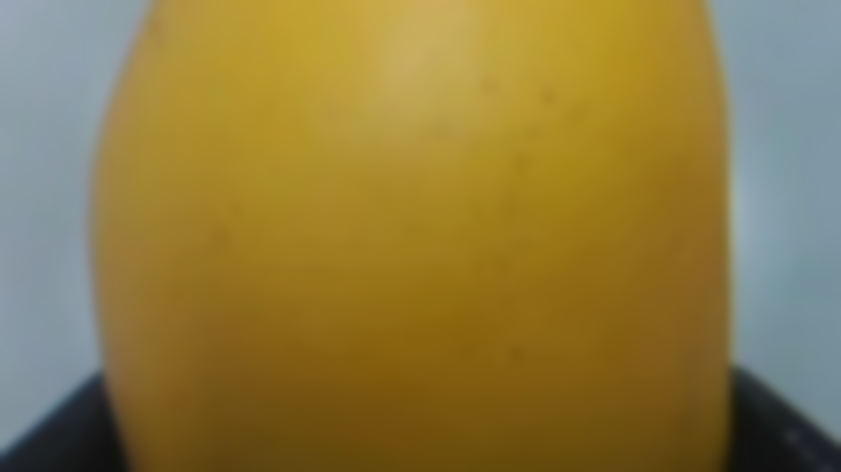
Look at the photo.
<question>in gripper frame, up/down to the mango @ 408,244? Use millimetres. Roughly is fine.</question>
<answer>up by 38</answer>
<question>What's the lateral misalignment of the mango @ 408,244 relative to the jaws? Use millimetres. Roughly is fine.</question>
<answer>left by 2</answer>
